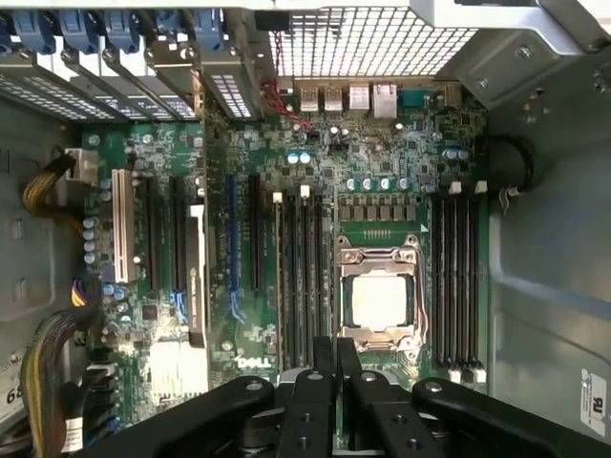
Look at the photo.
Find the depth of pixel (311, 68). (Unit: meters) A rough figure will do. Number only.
0.24
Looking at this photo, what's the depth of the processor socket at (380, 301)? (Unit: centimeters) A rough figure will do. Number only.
30
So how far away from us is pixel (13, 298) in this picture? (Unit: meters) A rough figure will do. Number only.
0.23
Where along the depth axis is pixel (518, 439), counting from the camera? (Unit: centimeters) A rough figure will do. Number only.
8
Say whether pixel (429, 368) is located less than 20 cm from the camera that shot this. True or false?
False.
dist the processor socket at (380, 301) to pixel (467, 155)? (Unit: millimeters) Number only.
134
